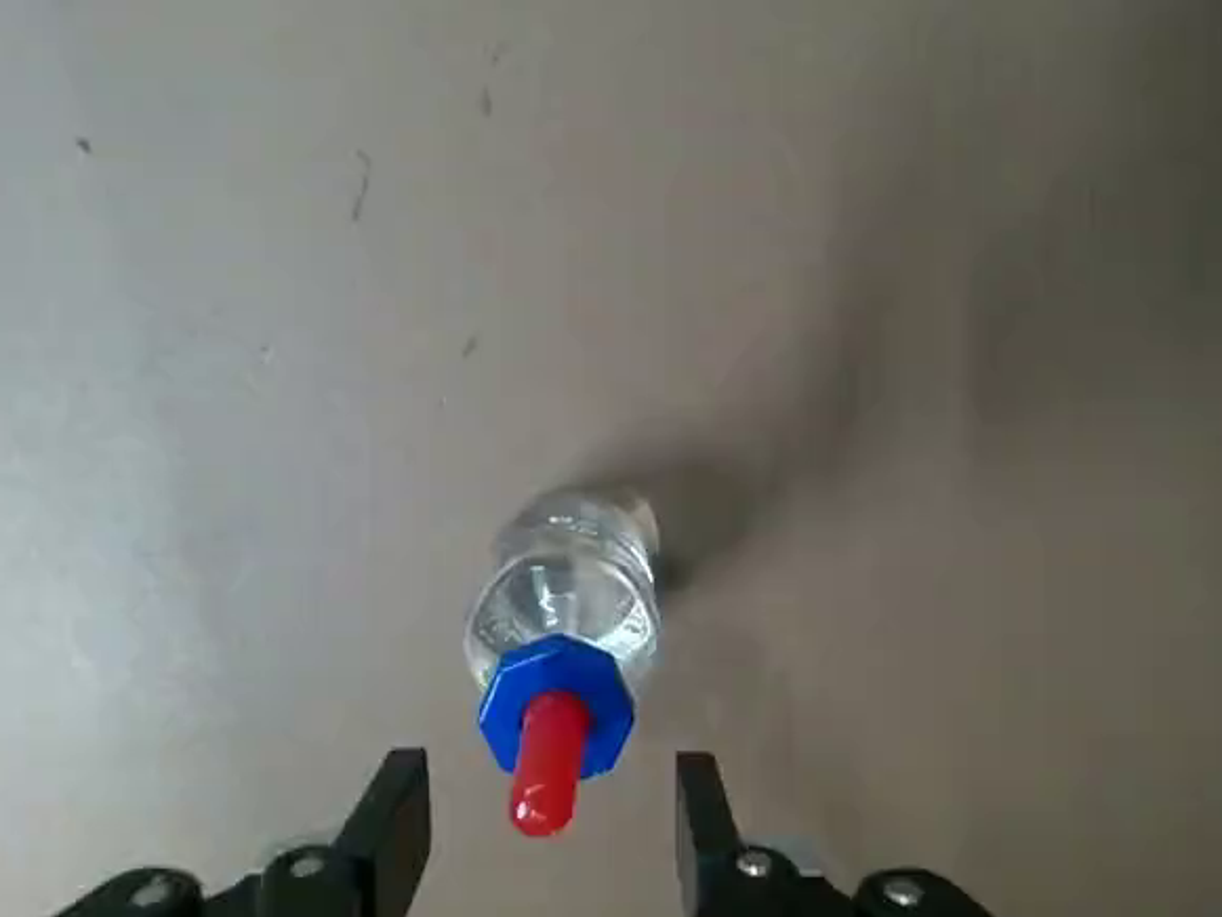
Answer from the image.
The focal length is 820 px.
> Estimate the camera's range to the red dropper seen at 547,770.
Close to 16.7 cm.
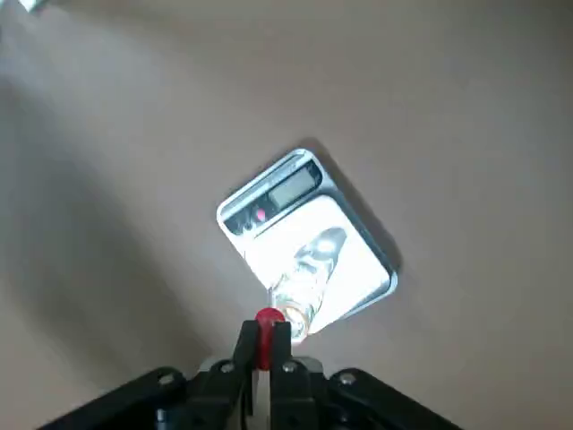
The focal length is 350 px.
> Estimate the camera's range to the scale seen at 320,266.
Close to 40.8 cm.
